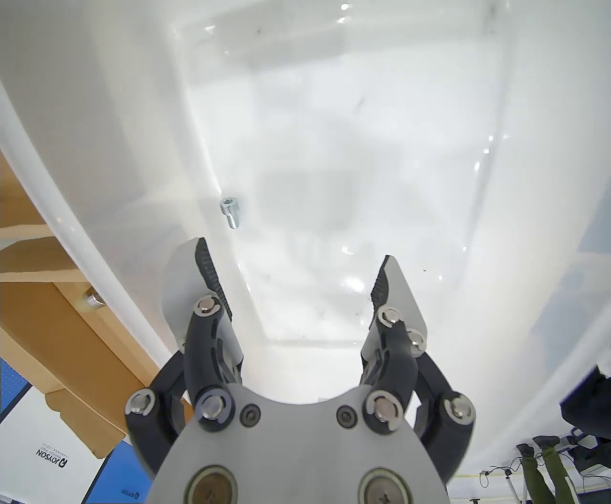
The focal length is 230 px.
What's the distance from my viewpoint to pixel (78, 68)?
130 mm
Let me check the distance from pixel (78, 68) to the small silver bolt at (230, 212).
132 mm
Which object, pixel (165, 399) or the small silver bolt at (230, 212), has more distance to the camera?
the small silver bolt at (230, 212)
Calculate the distance from pixel (400, 287) to pixel (315, 9).
141 mm
farther from camera: pixel (499, 309) than pixel (301, 135)? Write 1 for yes and 0 for no.
1
Give the depth of pixel (412, 103) relative to the camera.
119 mm
how far away is pixel (400, 287) from the camera in this shot
106 mm
